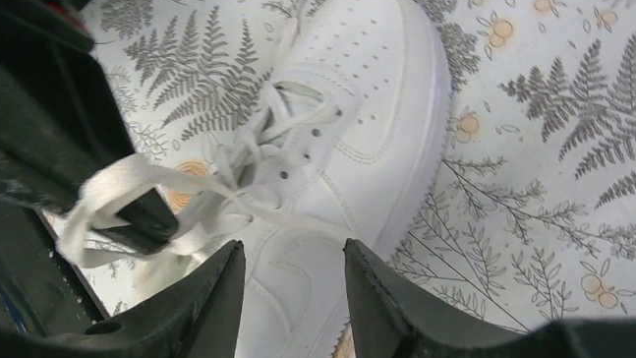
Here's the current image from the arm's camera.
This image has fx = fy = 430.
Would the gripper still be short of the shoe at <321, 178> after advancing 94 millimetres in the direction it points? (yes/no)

No.

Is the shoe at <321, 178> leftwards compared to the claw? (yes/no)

No.

